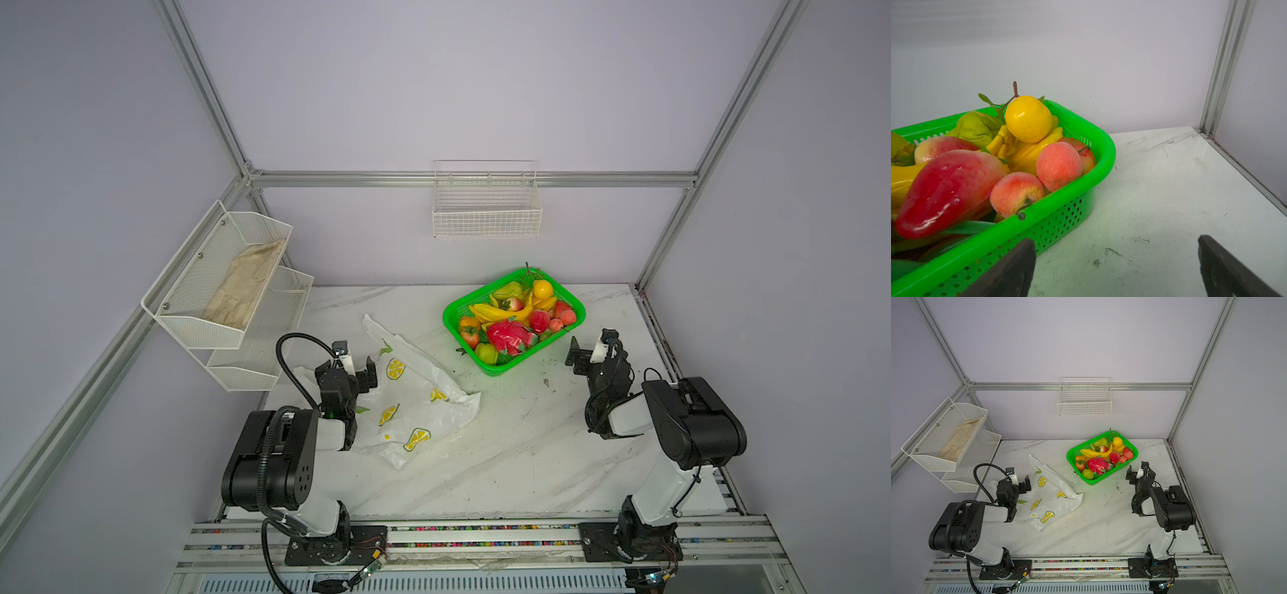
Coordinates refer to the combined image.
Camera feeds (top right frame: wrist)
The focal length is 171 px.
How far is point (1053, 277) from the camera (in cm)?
17.9
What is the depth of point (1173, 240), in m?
0.208
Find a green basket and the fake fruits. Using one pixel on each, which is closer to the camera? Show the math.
Green basket: pixel (1100, 169), depth ≈ 16.7 cm
Fake fruits: pixel (952, 185), depth ≈ 13.2 cm
Compare the depths: 13.2 < 16.7
Closer: fake fruits
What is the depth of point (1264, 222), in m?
0.227
